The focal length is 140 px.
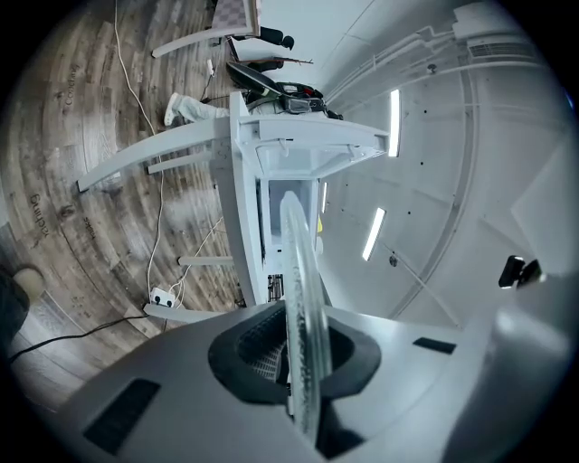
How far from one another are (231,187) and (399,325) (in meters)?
0.290

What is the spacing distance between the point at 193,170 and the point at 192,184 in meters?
0.125

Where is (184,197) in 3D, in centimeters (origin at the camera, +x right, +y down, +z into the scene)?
(-80.4, -25.6, 84.9)

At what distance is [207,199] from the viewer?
1.229 metres

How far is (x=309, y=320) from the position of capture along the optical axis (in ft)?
0.245

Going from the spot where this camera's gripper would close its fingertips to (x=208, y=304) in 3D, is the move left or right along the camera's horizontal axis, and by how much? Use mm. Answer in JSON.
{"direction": "left", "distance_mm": 811}

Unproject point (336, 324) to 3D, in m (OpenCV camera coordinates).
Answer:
(0.025, 0.051, 0.065)

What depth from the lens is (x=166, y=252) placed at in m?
0.658

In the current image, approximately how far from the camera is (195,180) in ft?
3.262

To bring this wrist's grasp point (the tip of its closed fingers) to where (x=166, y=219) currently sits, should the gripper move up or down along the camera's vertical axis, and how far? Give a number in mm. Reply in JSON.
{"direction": "up", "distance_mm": 131}

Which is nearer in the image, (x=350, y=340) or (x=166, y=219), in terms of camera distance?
(x=350, y=340)

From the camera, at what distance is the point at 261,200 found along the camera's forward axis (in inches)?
18.80

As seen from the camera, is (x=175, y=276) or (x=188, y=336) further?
(x=175, y=276)

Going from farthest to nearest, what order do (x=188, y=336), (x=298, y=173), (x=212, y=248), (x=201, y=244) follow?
1. (x=212, y=248)
2. (x=201, y=244)
3. (x=298, y=173)
4. (x=188, y=336)

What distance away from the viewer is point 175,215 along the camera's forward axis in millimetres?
753

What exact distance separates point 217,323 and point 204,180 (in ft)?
4.757

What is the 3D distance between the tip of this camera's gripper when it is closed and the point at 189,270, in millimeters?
1131

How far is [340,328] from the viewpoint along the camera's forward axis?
6.1 cm

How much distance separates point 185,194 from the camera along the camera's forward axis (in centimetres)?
86.8

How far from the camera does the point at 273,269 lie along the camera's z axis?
565 millimetres

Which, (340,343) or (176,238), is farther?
(176,238)

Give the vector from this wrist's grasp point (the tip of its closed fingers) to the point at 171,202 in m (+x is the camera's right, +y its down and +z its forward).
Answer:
(-0.793, -0.248, 0.600)

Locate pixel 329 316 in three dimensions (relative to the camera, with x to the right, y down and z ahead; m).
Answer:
(0.023, 0.051, 0.074)

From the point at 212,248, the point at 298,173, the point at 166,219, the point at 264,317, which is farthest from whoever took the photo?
the point at 212,248

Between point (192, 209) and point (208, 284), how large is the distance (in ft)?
2.370

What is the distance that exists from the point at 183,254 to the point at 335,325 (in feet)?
3.659
